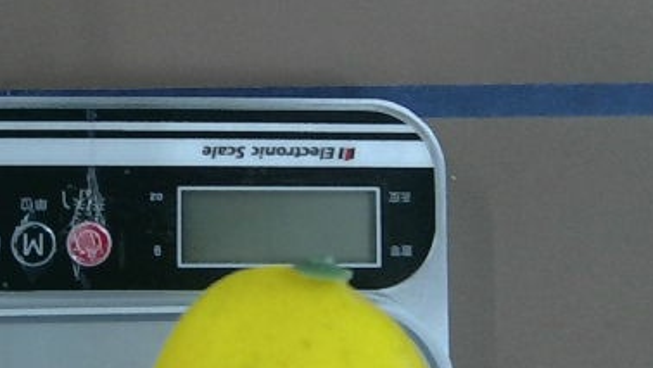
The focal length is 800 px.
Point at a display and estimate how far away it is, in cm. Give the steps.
Position in the image: (278, 227)
Edge pixels: (178, 227), (379, 227)
Apparent size = 379 − 178 = 201 px
True size ≈ 5.3 cm
Distance = focal length × true size / apparent size = 800 × 5.3 / 201 = 21.1 cm
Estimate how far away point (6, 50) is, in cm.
23.2
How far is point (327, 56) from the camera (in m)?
0.235
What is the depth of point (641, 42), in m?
0.239
